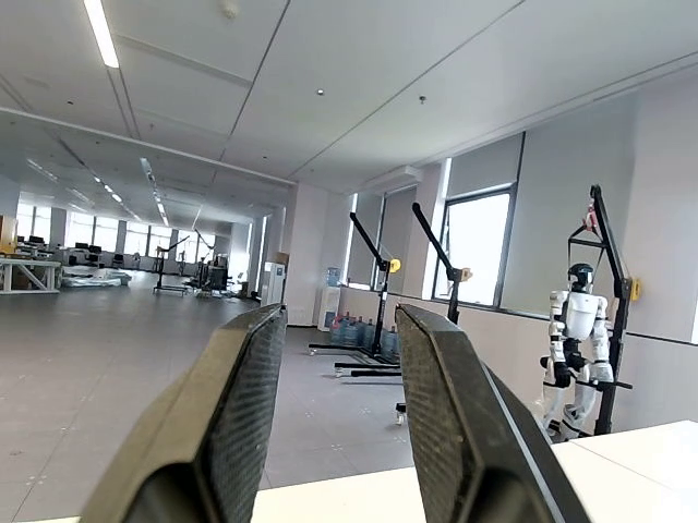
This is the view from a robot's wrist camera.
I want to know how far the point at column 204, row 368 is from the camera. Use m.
approx. 0.067 metres
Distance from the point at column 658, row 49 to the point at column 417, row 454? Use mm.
approx. 3080 millimetres
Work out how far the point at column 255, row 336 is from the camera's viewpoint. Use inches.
approx. 2.9 inches
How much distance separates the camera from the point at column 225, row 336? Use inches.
approx. 2.9 inches
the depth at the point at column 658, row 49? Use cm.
approx. 199.5 centimetres
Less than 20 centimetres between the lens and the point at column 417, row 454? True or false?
true
